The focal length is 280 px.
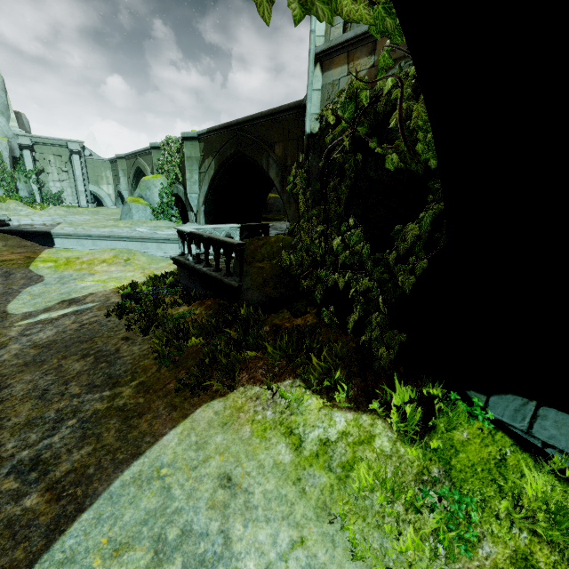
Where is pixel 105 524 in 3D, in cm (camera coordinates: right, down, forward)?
(-175, 235, 279)

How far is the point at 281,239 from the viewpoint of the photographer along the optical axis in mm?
7340

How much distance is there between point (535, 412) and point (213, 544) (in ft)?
12.1

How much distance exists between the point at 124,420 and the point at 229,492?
1.89 meters

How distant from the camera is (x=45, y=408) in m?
4.27

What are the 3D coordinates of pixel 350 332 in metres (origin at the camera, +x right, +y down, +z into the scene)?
(1.07, 0.77, 4.58)

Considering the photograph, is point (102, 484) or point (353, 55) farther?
point (353, 55)

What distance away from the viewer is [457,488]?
119 inches

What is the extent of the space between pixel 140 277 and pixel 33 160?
24.7m

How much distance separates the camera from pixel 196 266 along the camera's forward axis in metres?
8.06

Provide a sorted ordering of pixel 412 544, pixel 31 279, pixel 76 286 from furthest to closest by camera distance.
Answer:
pixel 31 279, pixel 76 286, pixel 412 544

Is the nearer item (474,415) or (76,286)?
(474,415)

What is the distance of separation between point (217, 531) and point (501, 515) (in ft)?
9.19

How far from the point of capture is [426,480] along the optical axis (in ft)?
10.2

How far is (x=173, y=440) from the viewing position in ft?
11.8

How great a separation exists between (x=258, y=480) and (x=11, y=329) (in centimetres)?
763

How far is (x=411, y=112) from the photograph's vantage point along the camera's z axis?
2.79 metres

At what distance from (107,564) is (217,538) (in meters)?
0.95

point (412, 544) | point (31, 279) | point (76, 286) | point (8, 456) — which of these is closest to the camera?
point (412, 544)

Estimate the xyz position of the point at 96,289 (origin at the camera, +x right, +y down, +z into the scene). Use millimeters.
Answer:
(-6269, 163, 9484)

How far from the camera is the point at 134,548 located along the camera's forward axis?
2.60 metres

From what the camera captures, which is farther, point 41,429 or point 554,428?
point 41,429

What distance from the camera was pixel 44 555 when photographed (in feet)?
8.47
